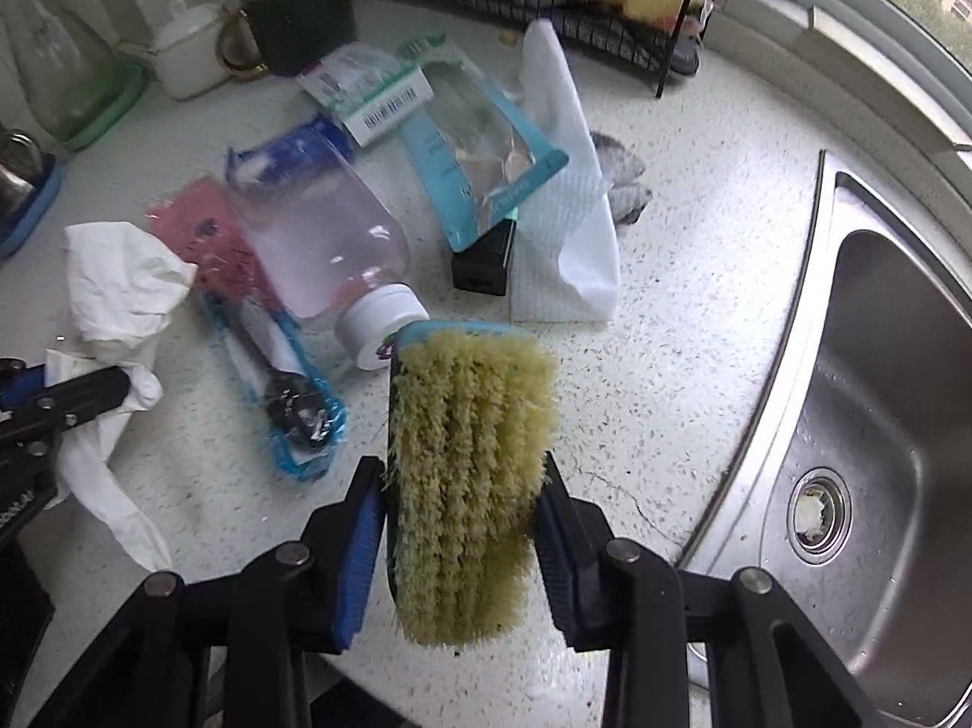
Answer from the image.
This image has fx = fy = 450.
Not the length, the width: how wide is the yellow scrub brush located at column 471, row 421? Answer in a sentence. I'd estimate 3.5 centimetres.
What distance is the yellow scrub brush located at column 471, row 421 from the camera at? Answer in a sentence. The camera is 9.7 centimetres from the yellow scrub brush located at column 471, row 421.
